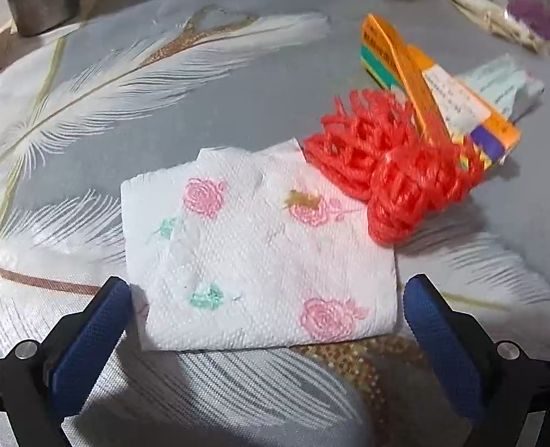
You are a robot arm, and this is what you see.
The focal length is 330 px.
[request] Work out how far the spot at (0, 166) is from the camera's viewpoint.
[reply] 0.135 metres
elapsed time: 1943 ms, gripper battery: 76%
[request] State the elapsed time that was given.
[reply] The elapsed time given is 1943 ms.
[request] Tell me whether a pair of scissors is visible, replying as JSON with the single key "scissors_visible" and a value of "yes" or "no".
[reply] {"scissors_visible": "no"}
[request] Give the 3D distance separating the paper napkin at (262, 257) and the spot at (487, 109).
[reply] 0.145 metres
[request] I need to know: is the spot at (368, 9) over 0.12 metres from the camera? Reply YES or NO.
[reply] YES
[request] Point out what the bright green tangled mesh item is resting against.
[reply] The tangled mesh item is red, not green, and it rests against the folded printed paper and the colorful packaging.
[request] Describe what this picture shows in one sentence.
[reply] A folded white napkin with a floral print lies between two gripper fingers on a gray feather-patterned cloth, with a tangled red mesh-like item and some small colorful packaging beside it.
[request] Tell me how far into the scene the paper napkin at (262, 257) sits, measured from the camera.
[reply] 0.125 metres
